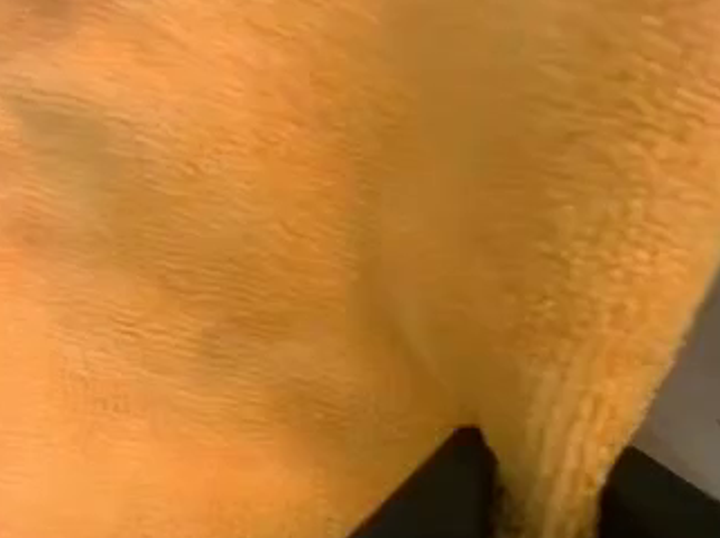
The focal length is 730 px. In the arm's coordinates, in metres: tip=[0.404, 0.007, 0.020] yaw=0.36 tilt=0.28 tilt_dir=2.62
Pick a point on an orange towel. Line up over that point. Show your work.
Orange towel: pixel (555, 411)
Going straight down, the gripper lands at: (534, 453)
Gap right in the picture ≈ 0.004 m
Gap up in the picture ≈ 0.010 m
Picture right, in the arm's axes = (cos(yaw), sin(yaw)) = (cos(0.36), sin(0.36)) = (0.936, 0.352)
Picture up, in the arm's axes = (-sin(yaw), cos(yaw)) = (-0.352, 0.936)
Move = gap right × picture right + gap up × picture up = 0.004 × (0.936, 0.352) + 0.010 × (-0.352, 0.936) = (0.000, 0.011) m
New position = tip + move = (0.404, 0.007) + (0.000, 0.011) = (0.404, 0.018) m
Length of the move = √(0.000² + 0.011²) = 0.011 m
Lined up before moving (within 0.02 m)? 0.011 < 0.02, so yes
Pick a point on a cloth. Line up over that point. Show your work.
Cloth: pixel (537, 485)
Going straight down, the gripper lands at: (534, 453)
Gap right in the picture ≈ 0.002 m
Gap up in the picture ≈ 0.002 m
Picture right, in the arm's axes = (cos(yaw), sin(yaw)) = (cos(0.36), sin(0.36)) = (0.936, 0.352)
Picture up, in the arm's axes = (-sin(yaw), cos(yaw)) = (-0.352, 0.936)
Move = gap right × picture right + gap up × picture up = 0.002 × (0.936, 0.352) + 0.002 × (-0.352, 0.936) = (0.001, 0.003) m
New position = tip + move = (0.404, 0.007) + (0.001, 0.003) = (0.405, 0.010) m
Length of the move = √(0.001² + 0.003²) = 0.003 m
Lined up before moving (within 0.02 m)? 0.003 < 0.02, so yes
